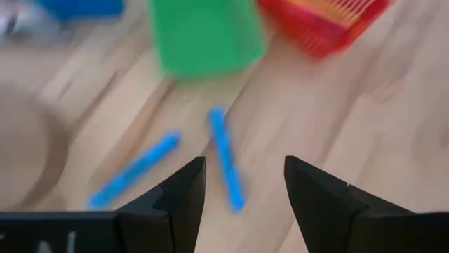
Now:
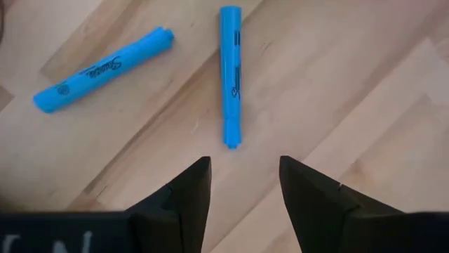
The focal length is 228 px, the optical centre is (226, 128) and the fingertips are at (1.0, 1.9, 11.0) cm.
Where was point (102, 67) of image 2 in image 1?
[133, 168]
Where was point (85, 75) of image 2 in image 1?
[122, 177]
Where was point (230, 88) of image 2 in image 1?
[225, 166]
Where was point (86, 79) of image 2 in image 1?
[123, 180]
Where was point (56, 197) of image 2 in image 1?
out of view
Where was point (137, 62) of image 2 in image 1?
[157, 159]
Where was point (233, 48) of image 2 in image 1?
[222, 135]
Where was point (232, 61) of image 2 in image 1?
[223, 145]
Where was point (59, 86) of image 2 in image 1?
[103, 188]
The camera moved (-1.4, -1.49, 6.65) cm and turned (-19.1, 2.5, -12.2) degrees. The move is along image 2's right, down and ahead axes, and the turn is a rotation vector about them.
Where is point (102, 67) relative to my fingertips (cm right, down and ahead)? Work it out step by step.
Match in image 1: (133, 168)
Lens distortion: small
Corrected for the turn = (133, 168) rotated by (19.1, -2.5, 12.2) degrees = (122, 69)
Disparity in x = 122 - 102 = 20 px
Pixels from centre = 122 - 226 = -104 px
Depth = (focal length * move right - pixels from centre * move ahead) / disparity = (228 * (-1.4) - (-104) * 6.65) / 20 = (-319.2 - (-691.6)) / 20 = 372.4 / 20 = 18.6 cm
Right of the camera = (x - centre x) * depth / focal length = (102 - 226) * 18.6 / 228 = -10.1 cm
Down from the camera = (y - centre y) * depth / focal length = (67 - 128) * 18.6 / 228 = -5.0 cm
Offset = (right, down, depth) - fingertips = (-10.1, -5.0, 18.6) - (1.0, 1.9, 11.0) = (-11.1, -6.9, 7.6) cm
Between the fingers? no
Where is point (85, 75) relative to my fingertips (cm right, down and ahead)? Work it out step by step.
Match in image 1: (122, 177)
Lens distortion: small
Corrected for the turn = (122, 177) rotated by (19.1, -2.5, 12.2) degrees = (110, 76)
Disparity in x = 110 - 85 = 25 px
Pixels from centre = 110 - 226 = -116 px
Depth = (focal length * move right - pixels from centre * move ahead) / disparity = (228 * (-1.4) - (-116) * 6.65) / 25 = (-319.2 - (-771.4)) / 25 = 452.2 / 25 = 18.1 cm
Right of the camera = (x - centre x) * depth / focal length = (85 - 226) * 18.1 / 228 = -11.2 cm
Down from the camera = (y - centre y) * depth / focal length = (75 - 128) * 18.1 / 228 = -4.2 cm
Offset = (right, down, depth) - fingertips = (-11.2, -4.2, 18.1) - (1.0, 1.9, 11.0) = (-12.2, -6.1, 7.1) cm
Between the fingers? no
